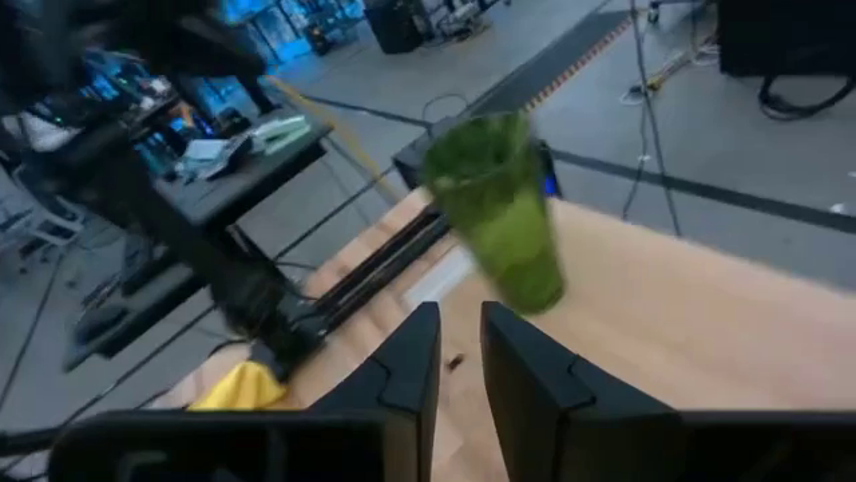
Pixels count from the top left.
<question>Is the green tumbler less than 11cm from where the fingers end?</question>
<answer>no</answer>
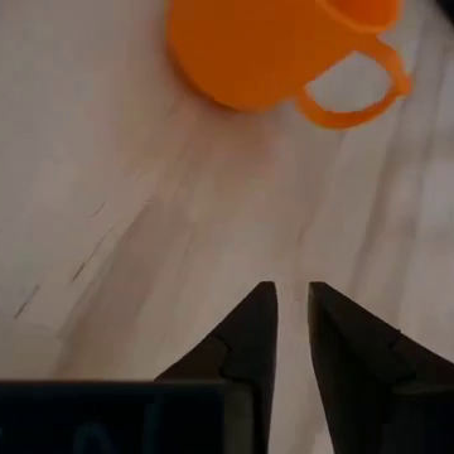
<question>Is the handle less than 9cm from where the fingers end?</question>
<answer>no</answer>
